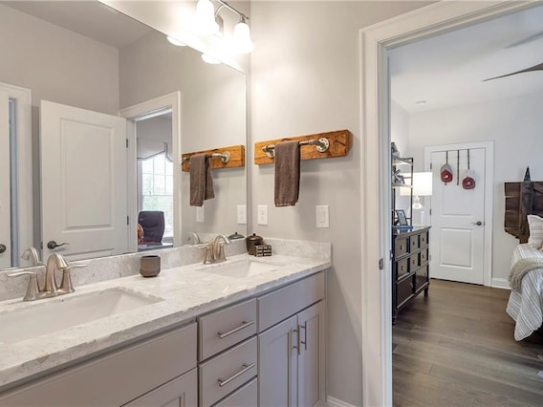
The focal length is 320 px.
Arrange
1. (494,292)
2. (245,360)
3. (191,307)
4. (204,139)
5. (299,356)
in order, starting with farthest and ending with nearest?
(494,292)
(204,139)
(299,356)
(245,360)
(191,307)

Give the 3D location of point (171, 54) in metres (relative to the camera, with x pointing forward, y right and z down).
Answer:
(1.74, -0.55, -0.81)

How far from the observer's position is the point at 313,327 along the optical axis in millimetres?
1703

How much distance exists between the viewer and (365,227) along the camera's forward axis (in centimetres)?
171

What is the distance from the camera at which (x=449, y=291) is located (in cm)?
432

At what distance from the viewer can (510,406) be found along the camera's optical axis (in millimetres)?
1960

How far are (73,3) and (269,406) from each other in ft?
6.20

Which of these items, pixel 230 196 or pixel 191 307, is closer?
pixel 191 307

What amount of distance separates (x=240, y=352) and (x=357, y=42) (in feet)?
5.36

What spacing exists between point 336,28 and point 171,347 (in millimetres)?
1785

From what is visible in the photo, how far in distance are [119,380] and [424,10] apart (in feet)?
6.33

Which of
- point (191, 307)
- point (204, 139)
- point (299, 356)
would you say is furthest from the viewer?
point (204, 139)

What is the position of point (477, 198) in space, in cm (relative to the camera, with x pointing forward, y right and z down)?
(470, 295, -8)

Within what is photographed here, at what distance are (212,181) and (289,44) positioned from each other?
3.20 feet

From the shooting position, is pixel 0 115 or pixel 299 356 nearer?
pixel 0 115

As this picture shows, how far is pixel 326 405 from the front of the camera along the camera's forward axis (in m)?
1.80

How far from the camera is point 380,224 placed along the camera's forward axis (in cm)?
168

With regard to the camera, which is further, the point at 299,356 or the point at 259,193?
the point at 259,193

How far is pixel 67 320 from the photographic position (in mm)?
1106

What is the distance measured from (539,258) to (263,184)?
9.09 feet

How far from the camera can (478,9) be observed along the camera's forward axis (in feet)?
4.71

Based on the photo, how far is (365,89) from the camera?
5.57ft

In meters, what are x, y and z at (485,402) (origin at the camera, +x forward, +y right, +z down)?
(1.99, 1.30, 1.21)
